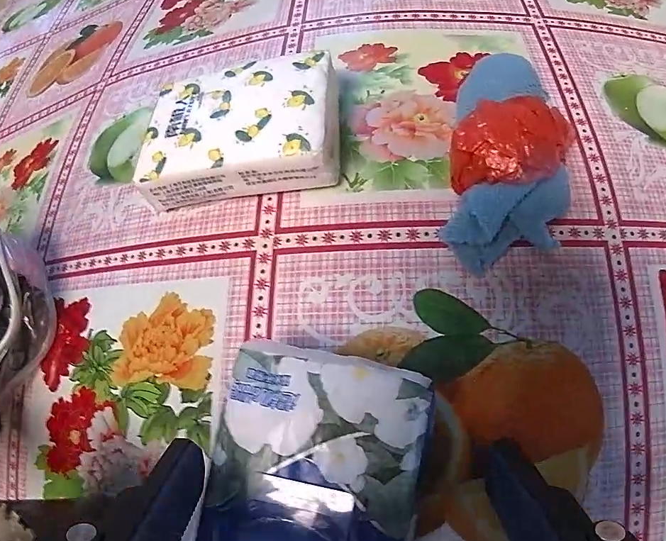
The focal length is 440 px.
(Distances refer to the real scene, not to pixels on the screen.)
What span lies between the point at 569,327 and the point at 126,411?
155 mm

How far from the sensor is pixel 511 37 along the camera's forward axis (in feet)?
0.57

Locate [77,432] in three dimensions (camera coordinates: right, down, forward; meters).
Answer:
(-0.101, 0.060, 0.142)

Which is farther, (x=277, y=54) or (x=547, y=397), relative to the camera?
(x=277, y=54)

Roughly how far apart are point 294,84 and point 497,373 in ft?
0.38

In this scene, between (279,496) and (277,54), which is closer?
(279,496)

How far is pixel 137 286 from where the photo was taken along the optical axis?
0.520 ft

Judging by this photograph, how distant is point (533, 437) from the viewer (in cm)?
11.2

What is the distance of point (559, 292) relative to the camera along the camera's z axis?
0.415 ft

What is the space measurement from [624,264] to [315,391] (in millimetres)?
111

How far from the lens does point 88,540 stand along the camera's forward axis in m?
0.06

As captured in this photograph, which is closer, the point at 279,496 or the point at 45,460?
the point at 279,496

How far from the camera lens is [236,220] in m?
0.16

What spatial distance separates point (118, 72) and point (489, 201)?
0.23 m

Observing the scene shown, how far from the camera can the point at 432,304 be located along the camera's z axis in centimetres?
13.3

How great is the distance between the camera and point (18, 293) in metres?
0.14

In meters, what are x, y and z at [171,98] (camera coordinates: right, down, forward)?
(-0.065, -0.071, 0.159)

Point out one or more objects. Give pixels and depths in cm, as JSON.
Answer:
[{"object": "table", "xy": [650, 279], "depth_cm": 12.1}, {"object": "blue flower-print tissue pack", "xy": [323, 476], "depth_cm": 9.3}, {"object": "blue cloth", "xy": [510, 215], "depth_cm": 11.8}, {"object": "white lemon-print tissue pack", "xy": [245, 129], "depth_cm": 14.1}]
